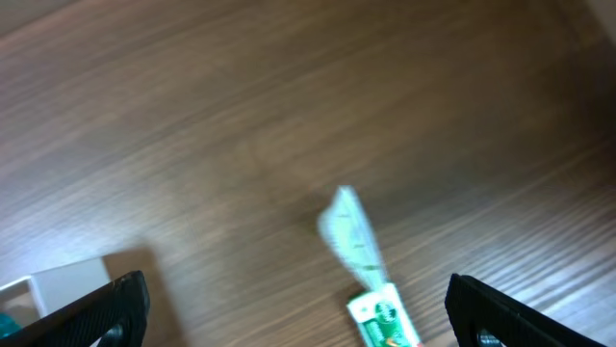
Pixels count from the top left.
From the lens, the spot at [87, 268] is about 36.0 centimeters away.
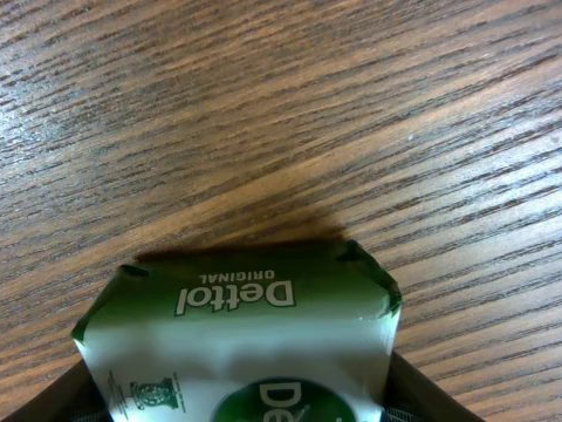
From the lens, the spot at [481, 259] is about 9.0 centimeters away.
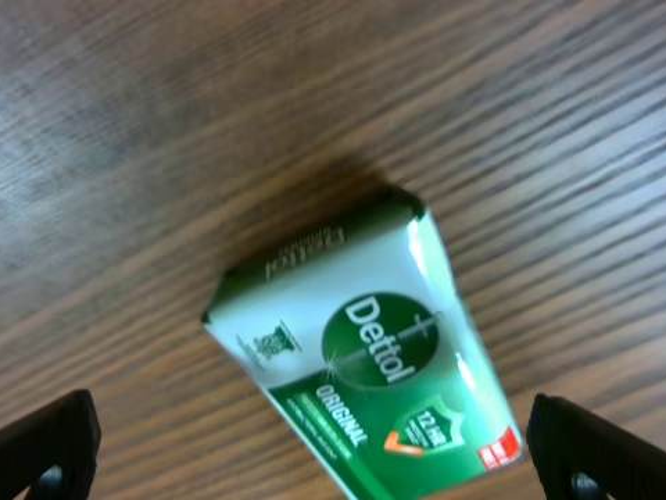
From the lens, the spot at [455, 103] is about 10.8 centimeters away.
